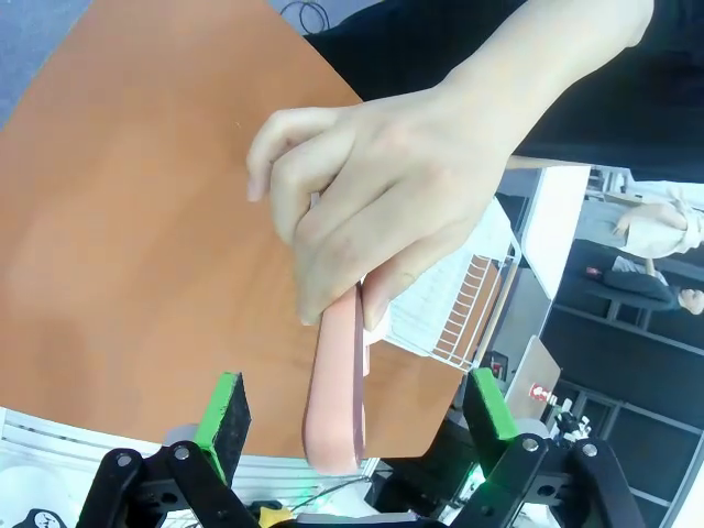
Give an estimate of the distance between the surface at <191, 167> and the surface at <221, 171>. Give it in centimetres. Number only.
4.1

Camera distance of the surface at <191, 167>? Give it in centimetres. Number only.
44.0

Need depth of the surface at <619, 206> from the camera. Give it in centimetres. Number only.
174.0

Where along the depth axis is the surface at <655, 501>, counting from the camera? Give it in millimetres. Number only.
2801

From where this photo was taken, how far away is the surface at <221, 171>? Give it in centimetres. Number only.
47.0

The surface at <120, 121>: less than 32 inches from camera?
yes

